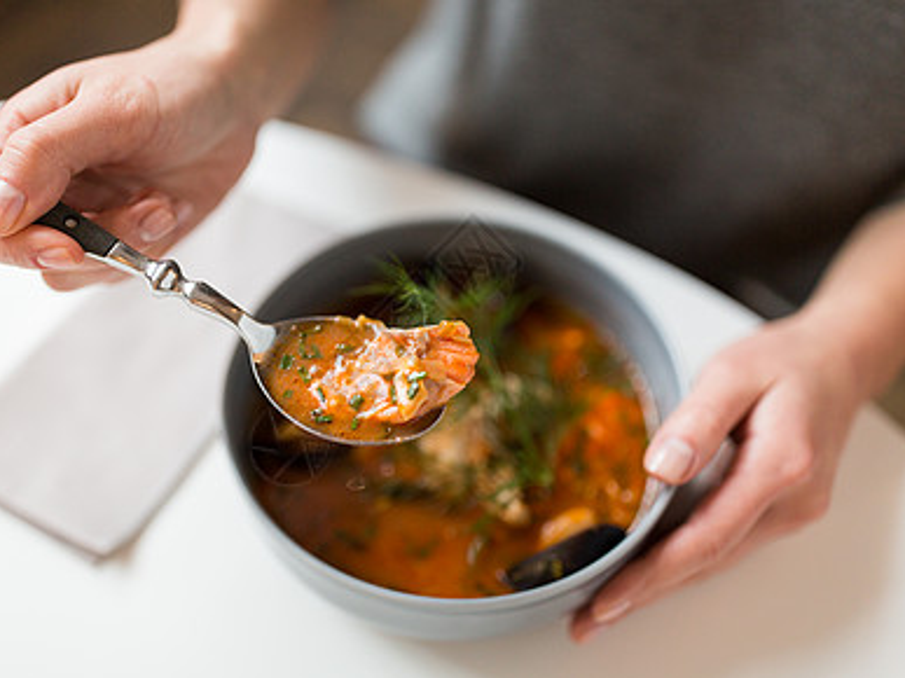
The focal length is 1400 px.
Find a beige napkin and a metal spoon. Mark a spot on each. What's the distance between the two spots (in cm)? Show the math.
Beige napkin: at (125, 389), depth ~ 56.0 cm
Metal spoon: at (136, 265), depth ~ 43.4 cm
Gap in the image plane ~ 5.0 cm
Depth gap = 56.0 - 43.4 = 12.6 cm
Straight-line distance = sqrt(gap in the image plane**2 + depth gap**2) = sqrt(5.0**2 + 12.6**2) = 13.6 cm
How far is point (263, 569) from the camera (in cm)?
52.8
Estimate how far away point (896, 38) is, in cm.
56.0
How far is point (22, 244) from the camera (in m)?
0.450
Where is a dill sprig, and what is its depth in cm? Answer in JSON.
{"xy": [494, 379], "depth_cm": 53.3}
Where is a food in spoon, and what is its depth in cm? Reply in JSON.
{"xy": [368, 372], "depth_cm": 43.9}
